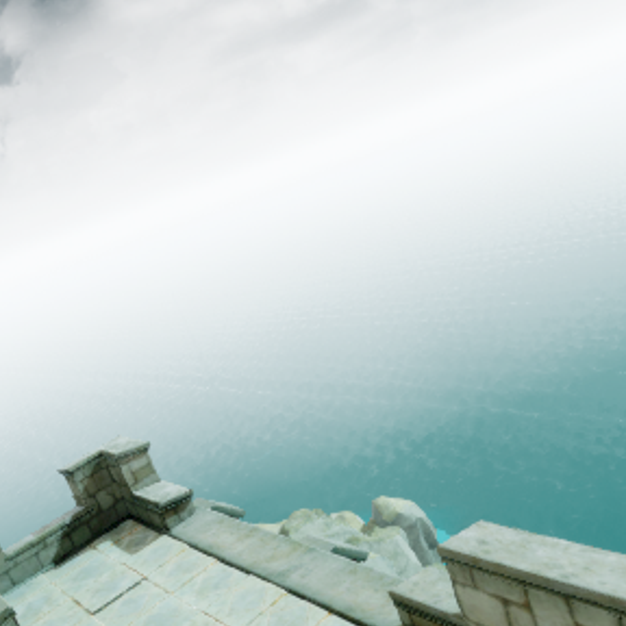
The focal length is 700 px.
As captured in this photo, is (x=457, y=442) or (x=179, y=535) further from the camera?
(x=457, y=442)

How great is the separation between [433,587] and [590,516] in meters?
50.5

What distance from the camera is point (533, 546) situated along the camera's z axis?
19.2 feet

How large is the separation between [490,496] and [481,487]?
6.39ft

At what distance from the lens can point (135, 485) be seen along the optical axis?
39.6 ft

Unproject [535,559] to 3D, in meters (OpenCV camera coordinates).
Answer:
(1.81, 2.05, 5.61)

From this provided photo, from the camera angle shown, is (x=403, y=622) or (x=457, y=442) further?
(x=457, y=442)

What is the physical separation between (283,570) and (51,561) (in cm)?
494

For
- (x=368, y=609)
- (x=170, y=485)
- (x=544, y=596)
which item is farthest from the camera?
(x=170, y=485)

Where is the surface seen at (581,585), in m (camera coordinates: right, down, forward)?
(1.98, 2.06, 5.11)

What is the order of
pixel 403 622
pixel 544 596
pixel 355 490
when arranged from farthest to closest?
pixel 355 490 → pixel 403 622 → pixel 544 596

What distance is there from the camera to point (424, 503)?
192 feet

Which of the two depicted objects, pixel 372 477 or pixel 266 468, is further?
pixel 266 468

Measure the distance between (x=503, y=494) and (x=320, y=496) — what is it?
21070mm

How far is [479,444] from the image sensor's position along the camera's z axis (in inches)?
2683

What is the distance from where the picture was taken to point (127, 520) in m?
12.4

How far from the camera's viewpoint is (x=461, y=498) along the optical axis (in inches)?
2264

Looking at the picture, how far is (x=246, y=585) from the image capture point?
9.06m

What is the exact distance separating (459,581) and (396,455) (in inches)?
2671

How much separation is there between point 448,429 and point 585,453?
18.0 m

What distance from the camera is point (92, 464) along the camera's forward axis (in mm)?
12160

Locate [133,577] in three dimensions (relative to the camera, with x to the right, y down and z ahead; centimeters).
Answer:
(-276, 409, 1026)

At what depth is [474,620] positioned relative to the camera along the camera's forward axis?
6.15m
